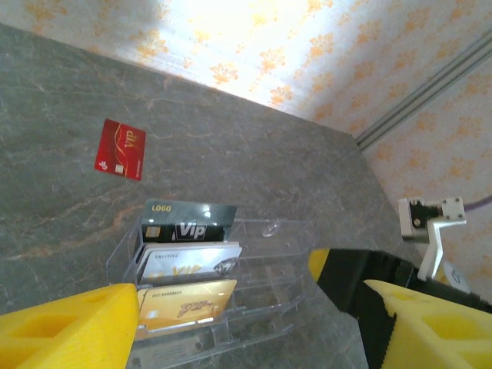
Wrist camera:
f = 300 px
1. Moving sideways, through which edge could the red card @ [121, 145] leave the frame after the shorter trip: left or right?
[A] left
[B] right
A
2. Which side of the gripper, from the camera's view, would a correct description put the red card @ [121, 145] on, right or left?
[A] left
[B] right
A
